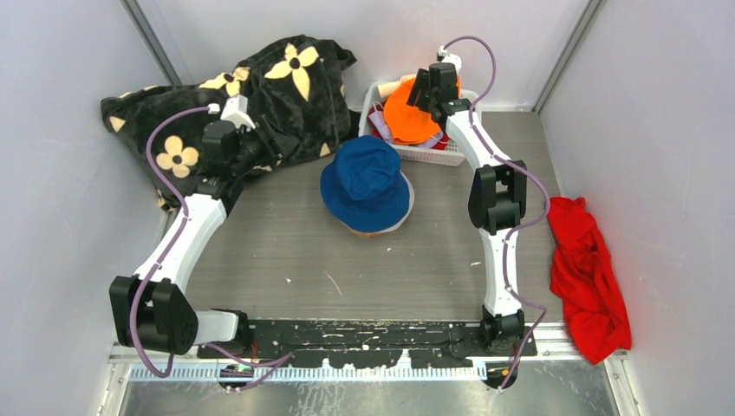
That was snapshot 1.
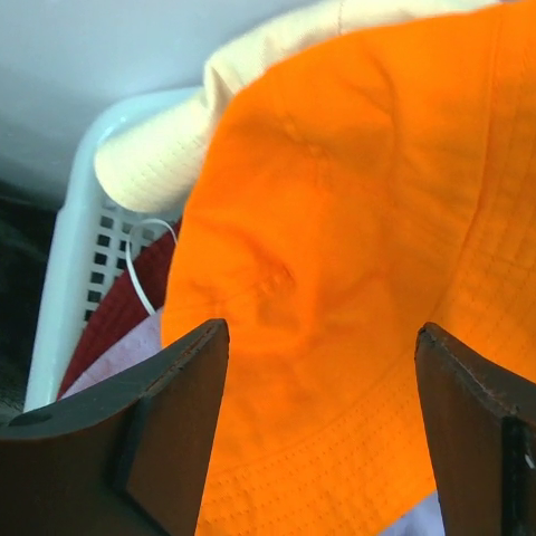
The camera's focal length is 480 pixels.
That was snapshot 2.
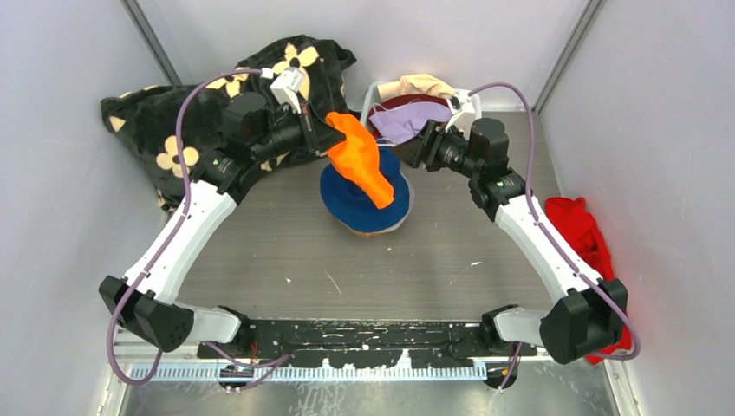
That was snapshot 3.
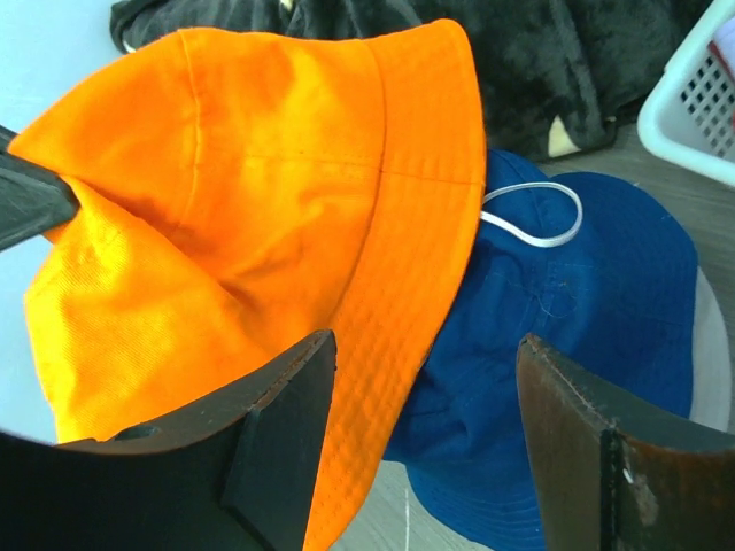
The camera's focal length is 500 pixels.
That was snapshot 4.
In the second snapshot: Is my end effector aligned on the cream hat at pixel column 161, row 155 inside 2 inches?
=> No
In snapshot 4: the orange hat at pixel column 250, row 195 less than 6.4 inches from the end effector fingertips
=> Yes
